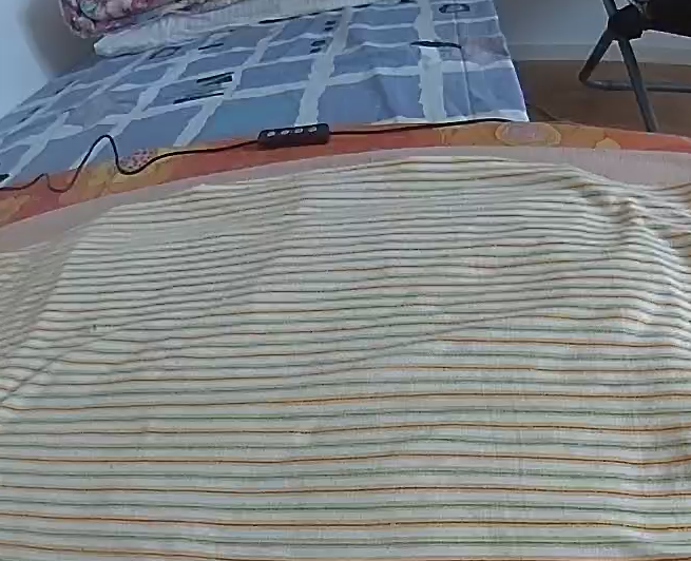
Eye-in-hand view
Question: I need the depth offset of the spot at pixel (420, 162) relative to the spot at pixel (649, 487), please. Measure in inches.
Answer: 9.5in

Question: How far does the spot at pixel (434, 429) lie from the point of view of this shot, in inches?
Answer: 11.6in

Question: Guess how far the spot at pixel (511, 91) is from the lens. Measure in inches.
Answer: 28.8in

